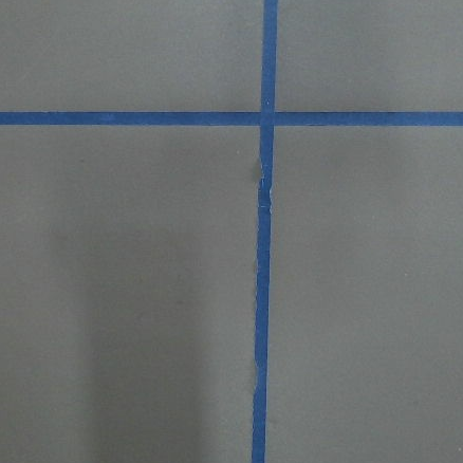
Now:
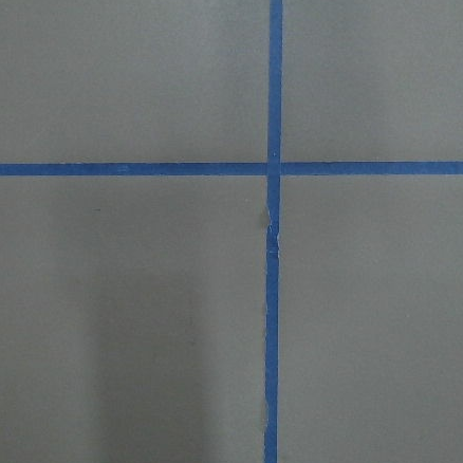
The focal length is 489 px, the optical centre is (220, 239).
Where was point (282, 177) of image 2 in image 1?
[276, 127]
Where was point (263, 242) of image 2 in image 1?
[255, 197]
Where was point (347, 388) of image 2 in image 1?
[340, 350]
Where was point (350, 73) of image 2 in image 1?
[350, 16]
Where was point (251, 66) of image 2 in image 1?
[244, 8]
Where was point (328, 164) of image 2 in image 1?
[324, 114]
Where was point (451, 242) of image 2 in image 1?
[454, 198]
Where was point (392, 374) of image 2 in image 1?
[388, 336]
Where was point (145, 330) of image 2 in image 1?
[130, 287]
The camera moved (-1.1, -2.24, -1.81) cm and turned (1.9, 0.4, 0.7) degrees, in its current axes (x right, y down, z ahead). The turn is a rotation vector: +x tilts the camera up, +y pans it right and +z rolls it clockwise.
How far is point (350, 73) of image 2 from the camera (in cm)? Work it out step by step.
Match in image 1: (350, 16)
Lens distortion: small
Without the rotation = (350, 16) rotated by (-1.9, -0.4, -0.7) degrees = (342, 34)
Parallax in y = 34 - 73 = -39 px
Pixels from centre = 34 - 239 = -205 px
Depth = (focal length × move down - pixels from centre × move ahead) / parallax = (489 × (-2.24) - (-205) × (-1.81)) / (-39) = (-1095.36 - 371.05) / (-39) = -1466.41 / (-39) = 37.6 cm
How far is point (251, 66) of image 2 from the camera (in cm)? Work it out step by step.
Match in image 1: (244, 8)
Lens distortion: small
Without the rotation = (244, 8) rotated by (-1.9, -0.4, -0.7) degrees = (238, 27)
Parallax in y = 27 - 66 = -39 px
Pixels from centre = 27 - 239 = -212 px
Depth = (focal length × move down - pixels from centre × move ahead) / parallax = (489 × (-2.24) - (-212) × (-1.81)) / (-39) = (-1095.36 - 383.72) / (-39) = -1479.08 / (-39) = 37.9 cm
